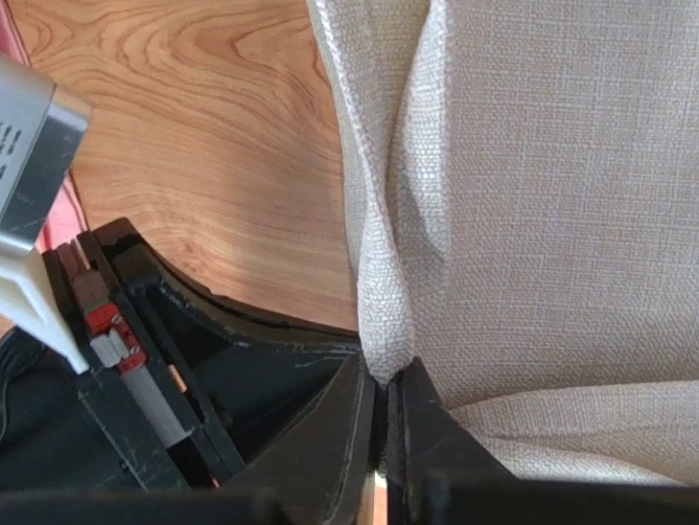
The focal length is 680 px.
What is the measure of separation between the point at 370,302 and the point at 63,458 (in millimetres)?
110

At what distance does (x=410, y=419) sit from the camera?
0.331ft

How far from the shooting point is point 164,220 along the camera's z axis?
343 millimetres

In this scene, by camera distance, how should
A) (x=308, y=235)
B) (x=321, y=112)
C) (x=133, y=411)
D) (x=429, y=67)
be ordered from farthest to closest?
(x=308, y=235) > (x=321, y=112) > (x=133, y=411) > (x=429, y=67)

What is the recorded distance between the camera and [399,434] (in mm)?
96

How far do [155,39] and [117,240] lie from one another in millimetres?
126

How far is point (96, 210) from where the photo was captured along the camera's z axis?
0.378 m

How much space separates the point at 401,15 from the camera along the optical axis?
0.145 metres

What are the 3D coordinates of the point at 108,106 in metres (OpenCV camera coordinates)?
(-0.117, -0.076, 0.336)

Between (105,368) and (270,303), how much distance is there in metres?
0.145

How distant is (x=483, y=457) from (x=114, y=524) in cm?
6.3

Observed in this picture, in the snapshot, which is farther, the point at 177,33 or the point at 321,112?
the point at 177,33

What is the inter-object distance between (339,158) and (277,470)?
0.609ft

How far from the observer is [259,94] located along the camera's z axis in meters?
0.272

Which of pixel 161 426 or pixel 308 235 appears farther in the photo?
pixel 308 235

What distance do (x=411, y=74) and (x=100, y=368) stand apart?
10.7 centimetres

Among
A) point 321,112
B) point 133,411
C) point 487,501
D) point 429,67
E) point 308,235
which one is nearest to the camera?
point 487,501

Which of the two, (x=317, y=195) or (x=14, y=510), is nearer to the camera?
(x=14, y=510)

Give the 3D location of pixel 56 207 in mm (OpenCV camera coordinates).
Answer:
(-168, -31, 396)

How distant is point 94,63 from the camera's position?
0.328 meters

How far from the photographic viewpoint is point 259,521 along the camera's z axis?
0.125 ft

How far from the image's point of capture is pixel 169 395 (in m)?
0.186

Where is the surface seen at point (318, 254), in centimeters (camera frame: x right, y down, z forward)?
(-1.3, -0.3, 28.5)
